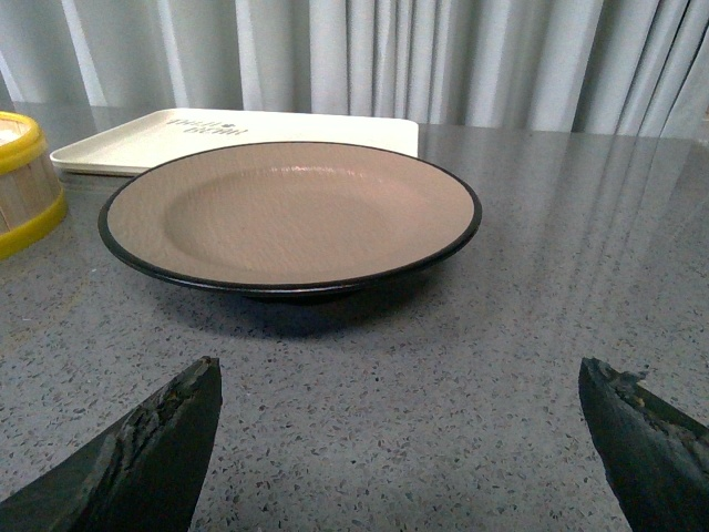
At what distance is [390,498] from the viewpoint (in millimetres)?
154

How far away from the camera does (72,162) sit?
1.452 feet

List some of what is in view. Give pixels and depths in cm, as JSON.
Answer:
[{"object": "nearby plate", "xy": [288, 212], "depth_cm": 31.3}]

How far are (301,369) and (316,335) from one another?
0.086ft

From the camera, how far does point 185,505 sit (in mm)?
86

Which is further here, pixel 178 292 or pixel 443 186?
pixel 443 186

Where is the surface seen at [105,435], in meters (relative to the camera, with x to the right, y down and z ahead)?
(-0.041, 0.027, 0.072)

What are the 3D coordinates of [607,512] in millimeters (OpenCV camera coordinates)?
(87, 83, 151)

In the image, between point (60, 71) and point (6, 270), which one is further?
point (60, 71)

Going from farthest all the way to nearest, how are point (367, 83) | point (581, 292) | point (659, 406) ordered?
point (367, 83) → point (581, 292) → point (659, 406)

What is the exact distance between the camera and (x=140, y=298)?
0.257 m

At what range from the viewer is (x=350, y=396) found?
195mm

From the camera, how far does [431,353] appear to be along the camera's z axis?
0.724 feet

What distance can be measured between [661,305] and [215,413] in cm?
27.3

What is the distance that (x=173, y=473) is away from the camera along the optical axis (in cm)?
8.0

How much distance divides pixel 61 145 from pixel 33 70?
1.071 feet

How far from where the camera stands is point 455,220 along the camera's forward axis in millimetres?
252

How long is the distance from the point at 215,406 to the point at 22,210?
290 mm
